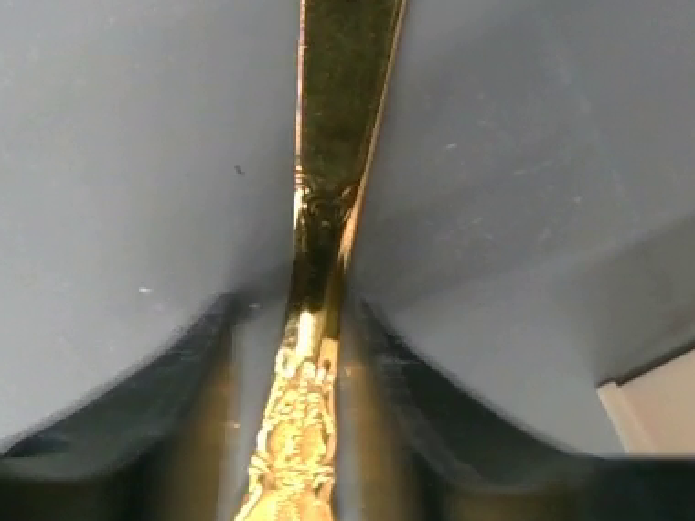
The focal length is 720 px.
real distance the point at (582, 437) to the point at (269, 403) = 0.073 m.
deeper of the point at (269, 403) and the point at (200, 170) = The point at (269, 403).
d(the point at (598, 19), the point at (655, 198)) = 0.038 m.
Euclidean the point at (600, 324)–the point at (200, 170) = 0.089 m.
the point at (600, 324) camera depth = 0.155 m.
camera range to the point at (655, 198) = 0.142 m.
nearer to lens (the point at (598, 19) / the point at (582, 437)) = The point at (598, 19).
